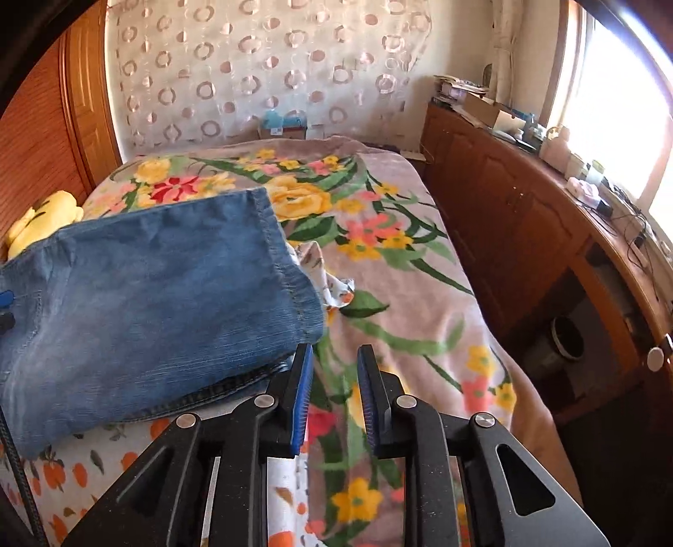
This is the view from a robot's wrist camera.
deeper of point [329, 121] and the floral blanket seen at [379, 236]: point [329, 121]
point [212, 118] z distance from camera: 1.38 metres
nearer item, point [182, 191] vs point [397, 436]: point [397, 436]
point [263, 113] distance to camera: 1.44 metres
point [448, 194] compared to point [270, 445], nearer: point [270, 445]
